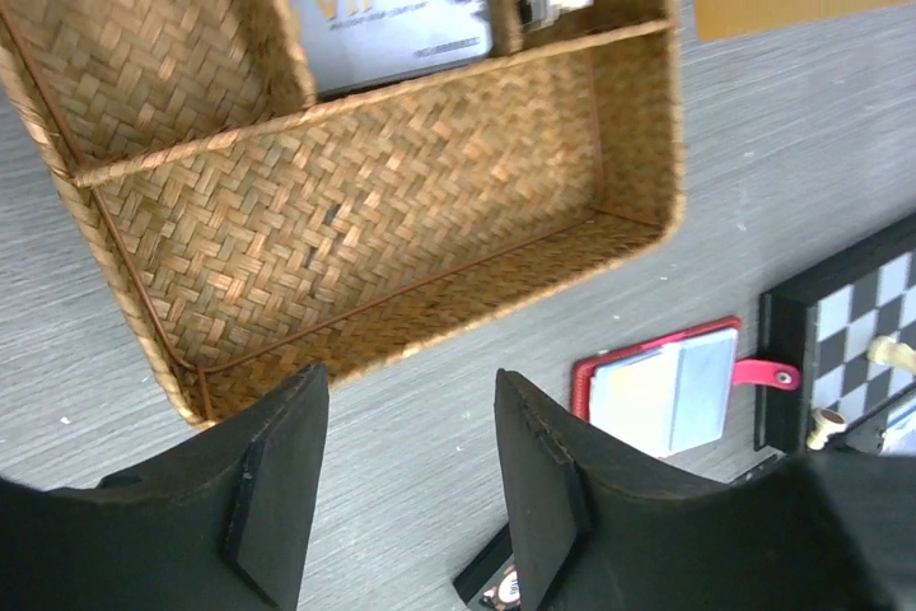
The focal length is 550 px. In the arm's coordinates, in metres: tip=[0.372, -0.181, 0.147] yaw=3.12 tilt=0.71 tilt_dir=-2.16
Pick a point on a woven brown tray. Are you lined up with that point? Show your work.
Woven brown tray: at (312, 229)
Going straight down, the gripper lands at: (296, 274)
Gap right in the picture ≈ 0.009 m
Gap up in the picture ≈ 0.021 m
Picture right, in the arm's axes = (cos(yaw), sin(yaw)) = (cos(3.12), sin(3.12)) = (-1.000, 0.022)
Picture up, in the arm's axes = (-sin(yaw), cos(yaw)) = (-0.022, -1.000)
Move = gap right × picture right + gap up × picture up = 0.009 × (-1.000, 0.022) + 0.021 × (-0.022, -1.000) = (-0.009, -0.021) m
Goal = tip + move = (0.372, -0.181) + (-0.009, -0.021) = (0.363, -0.202) m
Length of the move = √((-0.009)² + (-0.021)²) = 0.023 m
Lined up (within 0.02 m)? 0.023 ≥ 0.02, so no
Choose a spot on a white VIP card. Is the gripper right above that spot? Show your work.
White VIP card: at (375, 41)
Going straight down, the gripper lands at: (296, 274)
Gap right in the picture ≈ 0.028 m
Gap up in the picture ≈ 0.099 m
Picture right, in the arm's axes = (cos(yaw), sin(yaw)) = (cos(3.12), sin(3.12)) = (-1.000, 0.022)
Picture up, in the arm's axes = (-sin(yaw), cos(yaw)) = (-0.022, -1.000)
Move = gap right × picture right + gap up × picture up = 0.028 × (-1.000, 0.022) + 0.099 × (-0.022, -1.000) = (-0.030, -0.098) m
Goal = tip + move = (0.372, -0.181) + (-0.030, -0.098) = (0.342, -0.279) m
Length of the move = √((-0.030)² + (-0.098)²) = 0.102 m
Lined up (within 0.02 m)? 0.102 ≥ 0.02, so no
